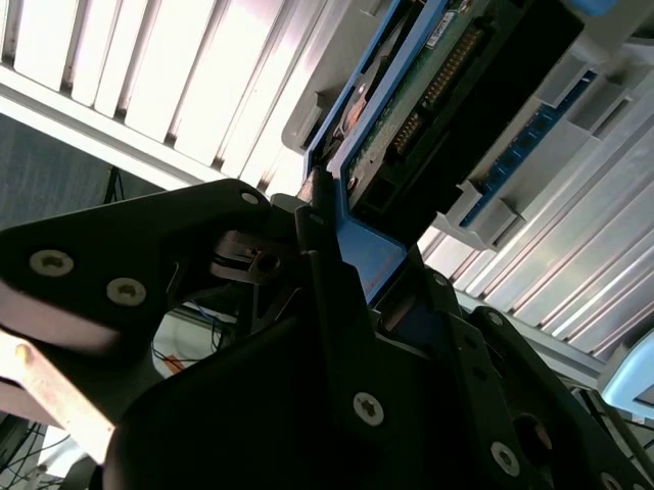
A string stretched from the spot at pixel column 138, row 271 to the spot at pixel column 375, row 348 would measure 0.046 meters.
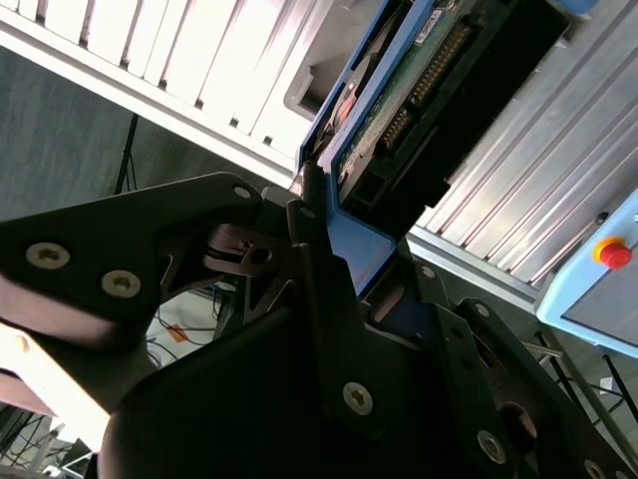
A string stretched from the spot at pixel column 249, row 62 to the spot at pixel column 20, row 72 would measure 1.177 meters.
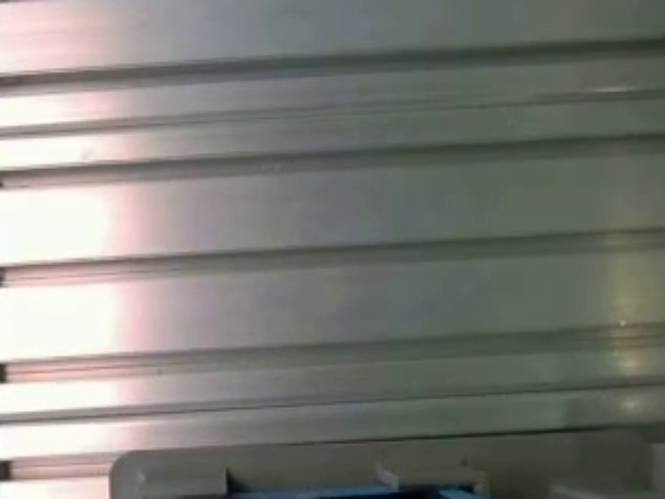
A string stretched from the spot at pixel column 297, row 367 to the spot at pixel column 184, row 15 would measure 0.153 meters.
